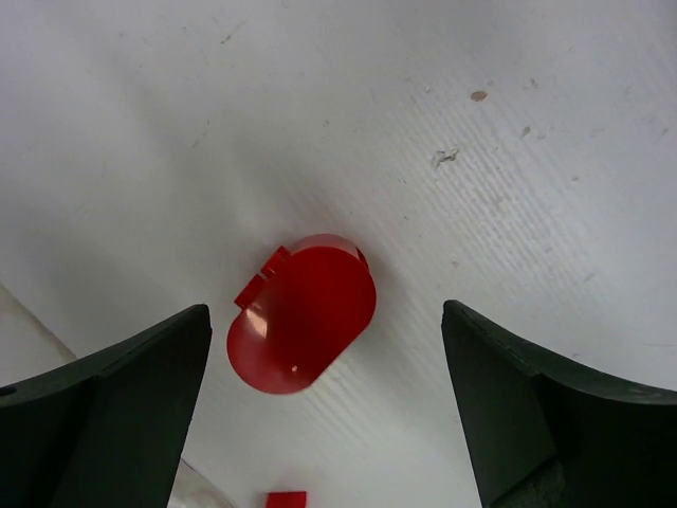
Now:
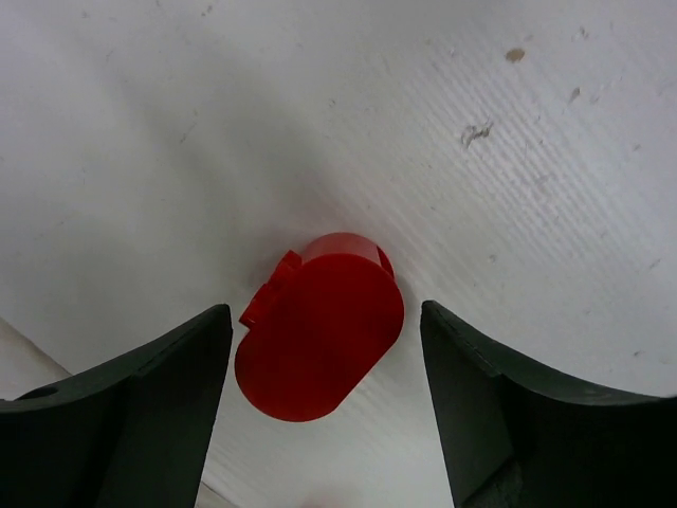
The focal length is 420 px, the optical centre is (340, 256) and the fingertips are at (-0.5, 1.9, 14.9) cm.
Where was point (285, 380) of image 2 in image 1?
[270, 356]
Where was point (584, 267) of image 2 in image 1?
[531, 276]
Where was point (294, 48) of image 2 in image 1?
[297, 75]
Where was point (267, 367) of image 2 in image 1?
[255, 344]
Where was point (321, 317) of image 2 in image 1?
[306, 301]
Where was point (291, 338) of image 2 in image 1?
[278, 318]
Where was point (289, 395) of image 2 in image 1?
[273, 369]
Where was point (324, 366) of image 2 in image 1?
[305, 344]
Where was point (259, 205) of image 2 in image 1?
[256, 205]
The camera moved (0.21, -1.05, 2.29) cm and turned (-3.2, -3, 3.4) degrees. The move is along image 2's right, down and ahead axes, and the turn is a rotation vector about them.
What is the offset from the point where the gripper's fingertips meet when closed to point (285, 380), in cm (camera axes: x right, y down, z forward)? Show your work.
Match in image 1: (270, 356)
Lens distortion: small
With the camera's turn undone = (270, 356) rotated by (3.2, 3, -3.4) degrees = (298, 334)
Shift in y = 334 - 380 = -46 px
Pixels from centre = 334 - 256 = 78 px
Depth = (focal length * move down - pixels from centre * move ahead) / shift = (420 * (-1.05) - 78 * 2.29) / (-46) = (-441 - 178.62) / (-46) = -619.62 / (-46) = 13.5 cm
Right of the camera = (x - centre x) * depth / focal length = (285 - 340) * 13.5 / 420 = -1.8 cm
Down from the camera = (y - centre y) * depth / focal length = (380 - 256) * 13.5 / 420 = 4.0 cm
Offset = (right, down, depth) - fingertips = (-1.8, 4.0, 13.5) - (-0.5, 1.9, 14.9) = (-1.3, 2.1, -1.4) cm
Would closing now pinch that exact spot? yes
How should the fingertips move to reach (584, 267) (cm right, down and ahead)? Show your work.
Match in image 1: (531, 276)
Lens distortion: small
With the camera's turn undone = (531, 276) rotated by (3.2, 3, -3.4) degrees = (558, 240)
Shift in y = 240 - 267 = -27 px
Pixels from centre = 240 - 256 = -16 px
Depth = (focal length * move down - pixels from centre * move ahead) / shift = (420 * (-1.05) - (-16) * 2.29) / (-27) = (-441 - (-36.64)) / (-27) = -404.36 / (-27) = 15.0 cm
Right of the camera = (x - centre x) * depth / focal length = (584 - 340) * 15.0 / 420 = 8.7 cm
Down from the camera = (y - centre y) * depth / focal length = (267 - 256) * 15.0 / 420 = 0.4 cm
Offset = (right, down, depth) - fingertips = (8.7, 0.4, 15.0) - (-0.5, 1.9, 14.9) = (9.2, -1.5, 0.1) cm
Would closing now pinch that exact spot? no
